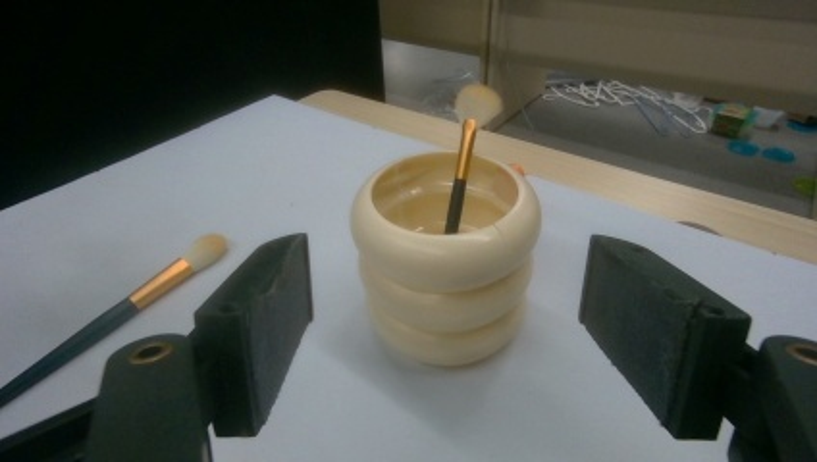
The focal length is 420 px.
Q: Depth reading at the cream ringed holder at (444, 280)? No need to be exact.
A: 8 inches
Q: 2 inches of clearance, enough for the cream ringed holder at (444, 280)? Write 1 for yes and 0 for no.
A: 0
